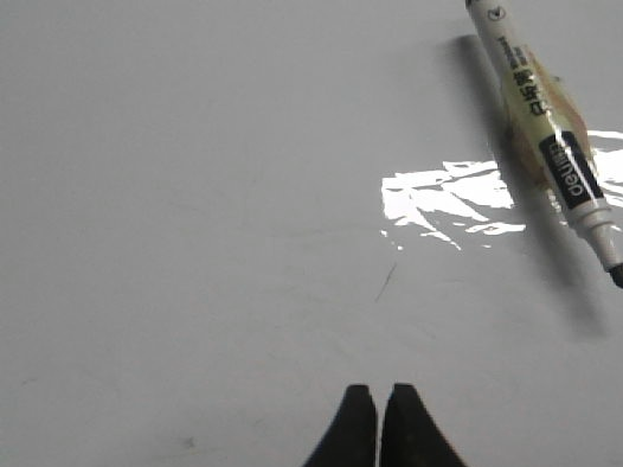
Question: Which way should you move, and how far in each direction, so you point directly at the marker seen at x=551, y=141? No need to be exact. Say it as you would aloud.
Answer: right six centimetres, up four centimetres

